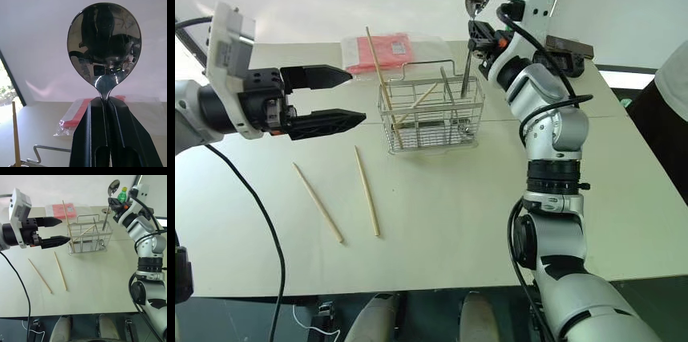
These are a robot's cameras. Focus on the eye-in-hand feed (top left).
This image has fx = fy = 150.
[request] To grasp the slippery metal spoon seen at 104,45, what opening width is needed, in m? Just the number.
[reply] 0.050
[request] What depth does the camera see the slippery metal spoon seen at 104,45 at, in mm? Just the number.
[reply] 97
